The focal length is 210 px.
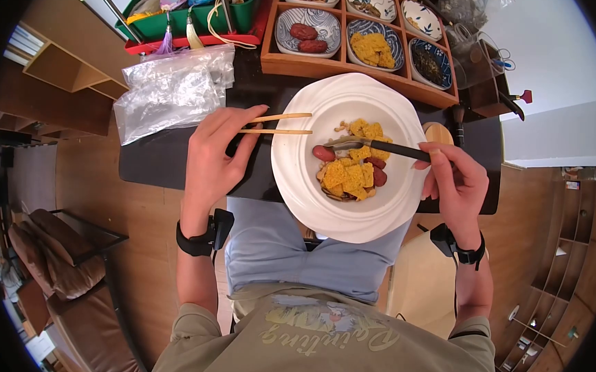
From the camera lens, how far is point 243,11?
212 millimetres

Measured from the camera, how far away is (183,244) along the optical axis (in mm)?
271

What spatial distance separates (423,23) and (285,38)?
0.30m

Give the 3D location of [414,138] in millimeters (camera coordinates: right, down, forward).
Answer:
(163, -66, 261)

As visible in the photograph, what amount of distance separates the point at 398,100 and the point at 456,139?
175 mm

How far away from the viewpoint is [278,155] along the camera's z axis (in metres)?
0.25

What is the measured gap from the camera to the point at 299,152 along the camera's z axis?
0.25 meters

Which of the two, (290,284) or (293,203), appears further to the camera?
(290,284)

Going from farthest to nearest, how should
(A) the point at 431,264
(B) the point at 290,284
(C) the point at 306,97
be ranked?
(A) the point at 431,264
(B) the point at 290,284
(C) the point at 306,97

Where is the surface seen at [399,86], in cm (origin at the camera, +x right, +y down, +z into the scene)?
(14.7, -14.4, 26.0)

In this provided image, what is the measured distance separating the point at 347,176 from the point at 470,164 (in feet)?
0.52

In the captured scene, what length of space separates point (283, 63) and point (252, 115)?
0.09 m

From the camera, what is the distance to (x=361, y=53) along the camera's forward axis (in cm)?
26.7

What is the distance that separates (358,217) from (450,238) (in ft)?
0.55

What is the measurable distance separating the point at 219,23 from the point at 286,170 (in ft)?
0.76

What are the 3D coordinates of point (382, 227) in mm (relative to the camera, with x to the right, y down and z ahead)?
(111, 55, 261)

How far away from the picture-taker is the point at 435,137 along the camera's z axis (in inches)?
11.42

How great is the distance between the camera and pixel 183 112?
0.26 meters

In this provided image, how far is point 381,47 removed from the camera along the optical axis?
0.26 meters

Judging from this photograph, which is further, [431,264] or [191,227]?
[431,264]

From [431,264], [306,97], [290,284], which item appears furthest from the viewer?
[431,264]

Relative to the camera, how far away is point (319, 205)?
256 mm

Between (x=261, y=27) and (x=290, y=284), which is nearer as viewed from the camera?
(x=261, y=27)
